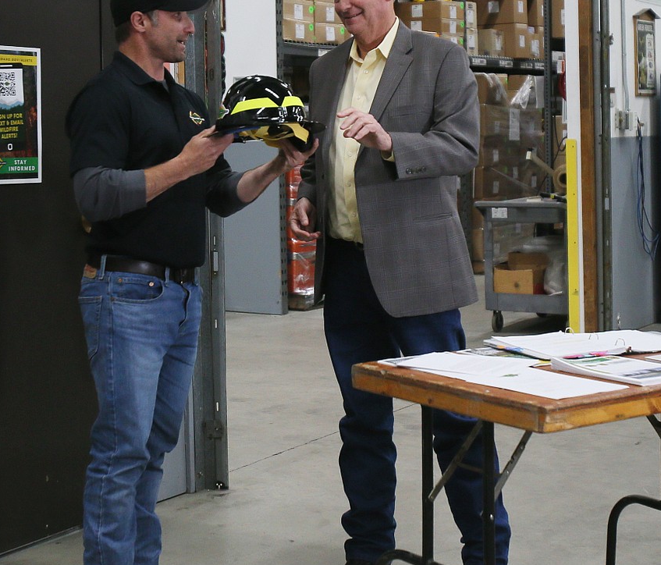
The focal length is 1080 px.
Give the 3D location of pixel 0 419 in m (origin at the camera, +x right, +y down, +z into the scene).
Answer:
(-0.93, 0.39, 3.04)

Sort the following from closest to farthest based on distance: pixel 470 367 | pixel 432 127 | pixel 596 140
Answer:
pixel 470 367, pixel 432 127, pixel 596 140

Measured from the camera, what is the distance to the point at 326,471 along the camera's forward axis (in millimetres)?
3864

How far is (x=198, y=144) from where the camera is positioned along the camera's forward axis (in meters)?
2.31

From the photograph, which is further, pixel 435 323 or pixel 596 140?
pixel 596 140

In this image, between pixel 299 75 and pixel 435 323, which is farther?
pixel 299 75

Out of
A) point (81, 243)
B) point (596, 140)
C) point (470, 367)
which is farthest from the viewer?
point (596, 140)

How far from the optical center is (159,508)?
138 inches

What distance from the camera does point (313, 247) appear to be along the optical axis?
7289mm

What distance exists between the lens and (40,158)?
3.05 meters

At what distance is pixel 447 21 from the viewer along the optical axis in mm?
7965

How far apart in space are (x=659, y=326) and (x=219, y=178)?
456 centimetres

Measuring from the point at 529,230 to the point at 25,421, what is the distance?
4.61 metres

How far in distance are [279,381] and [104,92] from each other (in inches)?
123

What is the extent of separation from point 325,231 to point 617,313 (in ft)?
12.4

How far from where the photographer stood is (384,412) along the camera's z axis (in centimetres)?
281

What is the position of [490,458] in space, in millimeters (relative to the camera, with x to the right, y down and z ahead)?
(304, 334, 2084)

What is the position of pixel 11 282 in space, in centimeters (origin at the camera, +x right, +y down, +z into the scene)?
(-90, 0, 302)

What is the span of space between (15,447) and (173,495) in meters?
0.71

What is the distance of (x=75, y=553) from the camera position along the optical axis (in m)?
3.14

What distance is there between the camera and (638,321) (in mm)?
6527

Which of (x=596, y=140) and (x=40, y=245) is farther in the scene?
(x=596, y=140)

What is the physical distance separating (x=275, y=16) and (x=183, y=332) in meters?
4.60
